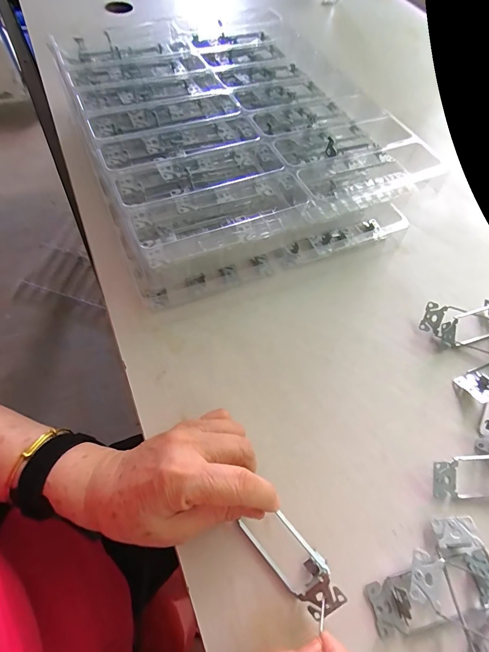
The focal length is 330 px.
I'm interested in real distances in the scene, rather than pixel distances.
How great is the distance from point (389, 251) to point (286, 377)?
0.22 meters

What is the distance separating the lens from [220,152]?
340mm

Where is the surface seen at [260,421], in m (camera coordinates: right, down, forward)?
(0.015, 0.089, 0.305)

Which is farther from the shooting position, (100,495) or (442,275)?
(442,275)

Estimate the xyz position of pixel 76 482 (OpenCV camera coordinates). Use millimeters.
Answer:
(-125, 116, 243)

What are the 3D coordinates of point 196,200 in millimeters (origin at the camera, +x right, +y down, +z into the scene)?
(-46, -123, 319)

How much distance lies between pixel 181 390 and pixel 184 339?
5.5 cm

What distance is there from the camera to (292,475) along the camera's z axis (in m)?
0.29

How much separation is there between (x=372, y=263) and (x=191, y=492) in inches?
13.05

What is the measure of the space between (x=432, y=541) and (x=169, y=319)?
30.9 cm

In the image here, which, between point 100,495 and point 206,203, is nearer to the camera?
point 100,495

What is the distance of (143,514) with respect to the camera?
0.715 ft

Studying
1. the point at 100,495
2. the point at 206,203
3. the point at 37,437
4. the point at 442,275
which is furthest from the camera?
the point at 442,275

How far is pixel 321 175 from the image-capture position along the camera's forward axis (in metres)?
0.36

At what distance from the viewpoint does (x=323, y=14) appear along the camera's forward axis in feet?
2.51

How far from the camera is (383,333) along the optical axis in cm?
36.3

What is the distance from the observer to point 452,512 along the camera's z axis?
0.912 ft

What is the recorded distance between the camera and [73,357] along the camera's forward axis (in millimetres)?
1081

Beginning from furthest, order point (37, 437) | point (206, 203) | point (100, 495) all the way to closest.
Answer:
1. point (206, 203)
2. point (37, 437)
3. point (100, 495)

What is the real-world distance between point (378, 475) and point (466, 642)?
11.9cm

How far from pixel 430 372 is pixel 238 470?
23.5cm

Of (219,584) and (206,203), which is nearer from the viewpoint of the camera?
(219,584)

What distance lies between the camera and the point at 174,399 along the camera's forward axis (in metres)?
0.31
